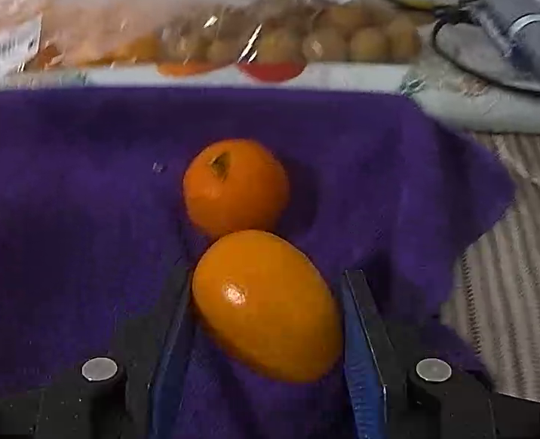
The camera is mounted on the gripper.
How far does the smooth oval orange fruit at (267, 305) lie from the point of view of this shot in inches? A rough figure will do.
Roughly 4 inches.
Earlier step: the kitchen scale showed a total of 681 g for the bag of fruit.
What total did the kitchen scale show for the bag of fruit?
681 g
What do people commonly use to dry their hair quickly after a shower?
A hair dryer
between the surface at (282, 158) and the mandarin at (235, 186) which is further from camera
The surface at (282, 158).
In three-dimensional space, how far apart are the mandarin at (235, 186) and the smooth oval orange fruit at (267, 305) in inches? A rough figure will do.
Roughly 3 inches.
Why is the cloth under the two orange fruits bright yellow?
It isn't yellow; it's purple.
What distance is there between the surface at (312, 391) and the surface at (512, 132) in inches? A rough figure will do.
Roughly 7 inches.
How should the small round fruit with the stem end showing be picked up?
Grip it gently around its sides so that the skin isn't bruised or torn.
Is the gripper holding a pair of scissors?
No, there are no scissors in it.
